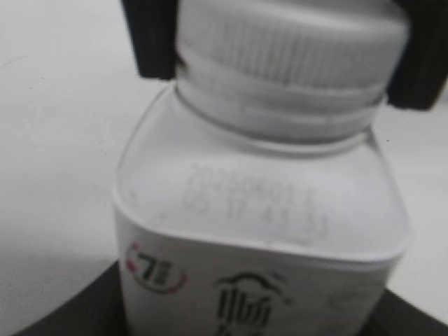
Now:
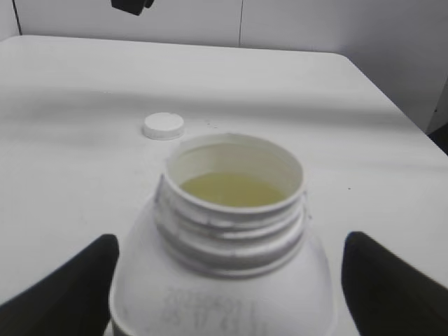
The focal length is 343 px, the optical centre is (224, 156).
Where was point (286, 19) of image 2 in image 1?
out of view
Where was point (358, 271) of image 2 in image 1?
on the gripper
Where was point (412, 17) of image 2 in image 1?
out of view
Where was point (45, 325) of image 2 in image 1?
on the gripper
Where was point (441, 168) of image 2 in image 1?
out of view
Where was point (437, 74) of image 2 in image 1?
out of view
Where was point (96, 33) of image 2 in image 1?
out of view
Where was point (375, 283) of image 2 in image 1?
on the gripper
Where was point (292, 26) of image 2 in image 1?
out of view
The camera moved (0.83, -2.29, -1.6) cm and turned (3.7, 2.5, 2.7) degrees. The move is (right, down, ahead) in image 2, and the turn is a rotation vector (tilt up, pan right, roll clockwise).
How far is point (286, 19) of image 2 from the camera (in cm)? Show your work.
Match in image 1: out of view, so can't triangulate
Depth by eye ≈ 60.5 cm
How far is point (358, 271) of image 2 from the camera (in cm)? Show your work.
Match in image 1: it moves with the camera, so can't triangulate
Depth by eye ≈ 10.5 cm
